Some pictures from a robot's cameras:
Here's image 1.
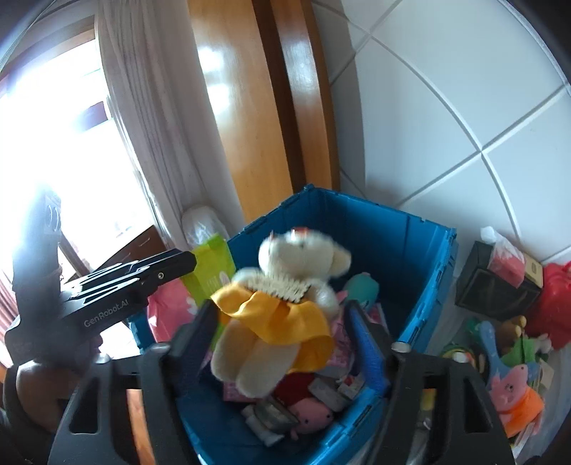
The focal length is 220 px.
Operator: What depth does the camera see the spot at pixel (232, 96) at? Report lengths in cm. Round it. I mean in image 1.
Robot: Roughly 60 cm.
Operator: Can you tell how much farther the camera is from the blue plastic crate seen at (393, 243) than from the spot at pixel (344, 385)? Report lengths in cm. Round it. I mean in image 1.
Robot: Depth difference is 12 cm.
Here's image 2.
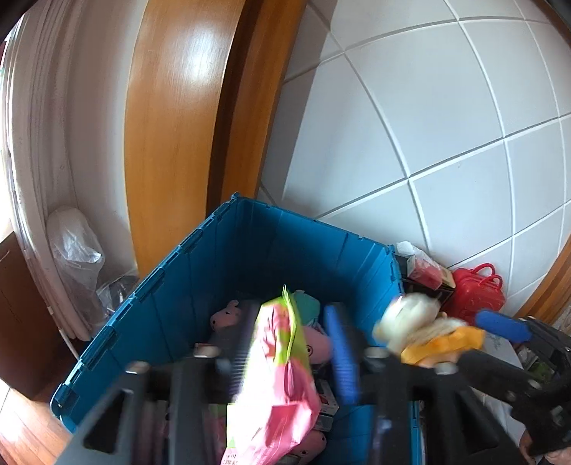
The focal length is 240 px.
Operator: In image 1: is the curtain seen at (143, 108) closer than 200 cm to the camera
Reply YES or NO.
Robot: YES
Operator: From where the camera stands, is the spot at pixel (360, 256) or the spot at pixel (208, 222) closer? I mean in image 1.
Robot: Pretty sure it's the spot at pixel (360, 256).
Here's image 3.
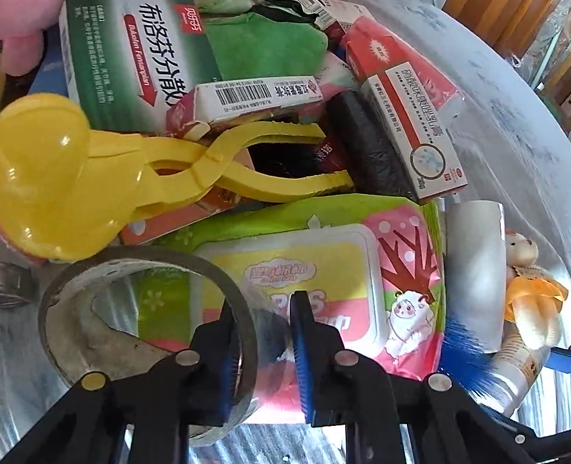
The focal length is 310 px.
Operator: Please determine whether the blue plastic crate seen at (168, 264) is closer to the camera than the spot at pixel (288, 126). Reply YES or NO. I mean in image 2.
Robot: YES
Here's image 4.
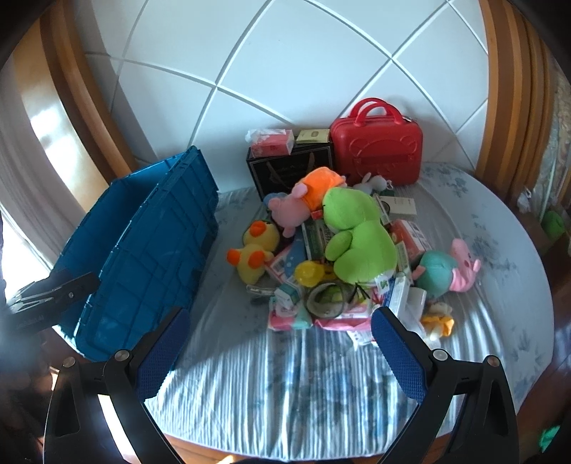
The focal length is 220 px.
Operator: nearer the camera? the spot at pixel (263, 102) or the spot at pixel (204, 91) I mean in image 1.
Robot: The spot at pixel (263, 102), by the look of it.
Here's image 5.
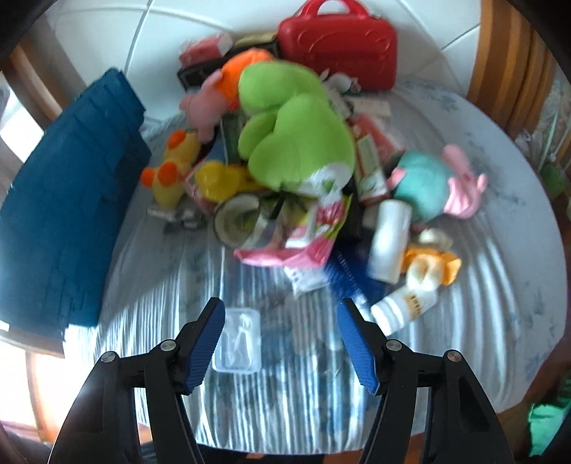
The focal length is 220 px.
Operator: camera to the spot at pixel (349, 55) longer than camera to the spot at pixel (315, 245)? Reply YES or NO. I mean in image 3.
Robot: YES
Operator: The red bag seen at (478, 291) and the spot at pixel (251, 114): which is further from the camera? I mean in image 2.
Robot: Farther: the red bag seen at (478, 291)
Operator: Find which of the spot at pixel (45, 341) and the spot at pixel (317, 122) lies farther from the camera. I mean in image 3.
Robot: The spot at pixel (317, 122) is more distant.
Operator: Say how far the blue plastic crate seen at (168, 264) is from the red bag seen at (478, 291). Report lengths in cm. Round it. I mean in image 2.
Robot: It comes to 97 cm.
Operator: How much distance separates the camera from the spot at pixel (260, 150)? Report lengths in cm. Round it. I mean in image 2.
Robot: About 57 cm.
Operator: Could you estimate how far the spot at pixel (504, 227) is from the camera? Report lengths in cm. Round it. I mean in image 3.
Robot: About 19 cm.
